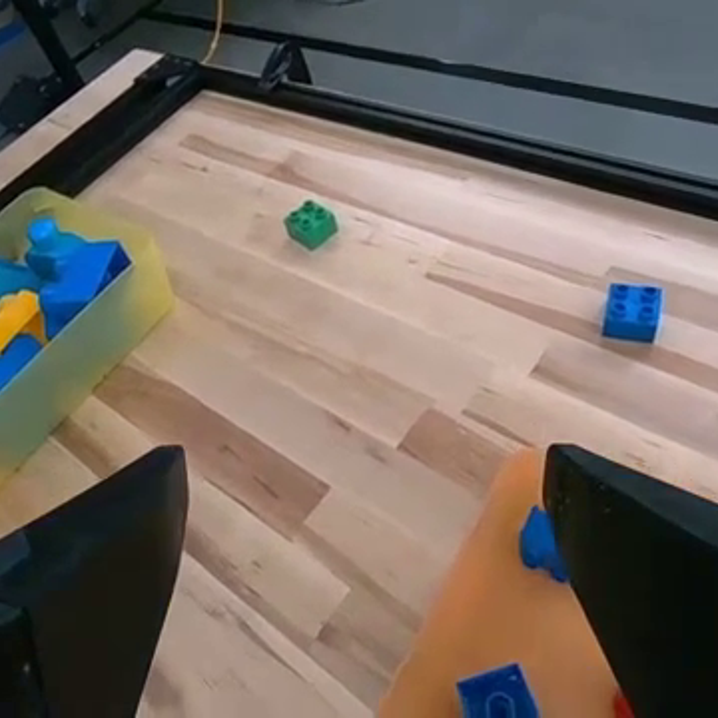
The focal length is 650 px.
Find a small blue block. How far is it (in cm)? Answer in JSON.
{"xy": [633, 306], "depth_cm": 42.3}
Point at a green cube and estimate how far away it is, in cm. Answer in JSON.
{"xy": [310, 222], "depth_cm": 54.9}
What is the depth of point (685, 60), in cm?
201.7
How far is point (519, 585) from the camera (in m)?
0.355
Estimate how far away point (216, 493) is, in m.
0.438
